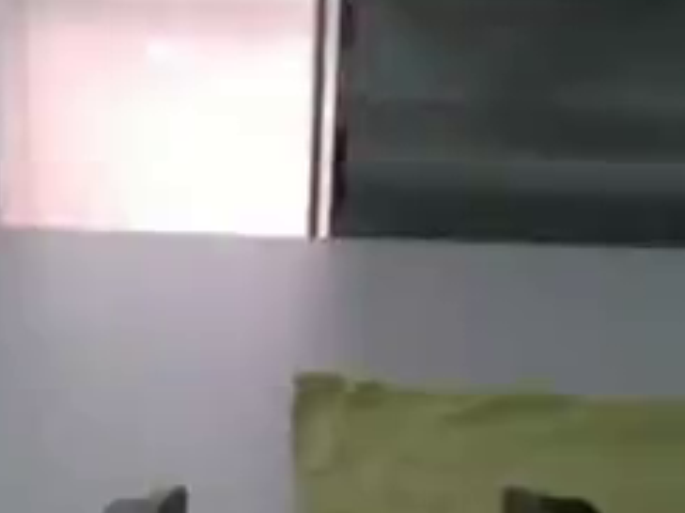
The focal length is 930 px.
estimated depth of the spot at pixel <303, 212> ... 1.85 metres
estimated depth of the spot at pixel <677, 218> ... 1.65 metres
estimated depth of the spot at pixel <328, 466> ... 0.40 metres
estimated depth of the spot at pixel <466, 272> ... 0.65 metres
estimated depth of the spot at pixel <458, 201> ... 1.61 metres
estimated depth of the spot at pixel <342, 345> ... 0.52 metres
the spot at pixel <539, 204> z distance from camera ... 1.62 metres
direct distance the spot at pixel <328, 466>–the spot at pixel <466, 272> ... 0.28 metres
